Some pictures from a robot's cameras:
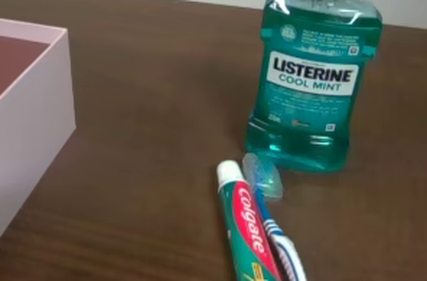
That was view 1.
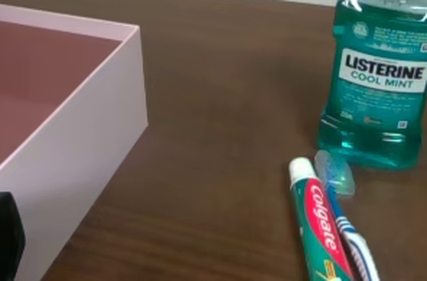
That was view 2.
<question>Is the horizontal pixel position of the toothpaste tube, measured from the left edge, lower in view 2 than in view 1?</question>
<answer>no</answer>
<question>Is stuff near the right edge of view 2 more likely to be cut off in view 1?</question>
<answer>no</answer>
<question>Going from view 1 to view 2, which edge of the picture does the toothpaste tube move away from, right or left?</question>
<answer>left</answer>
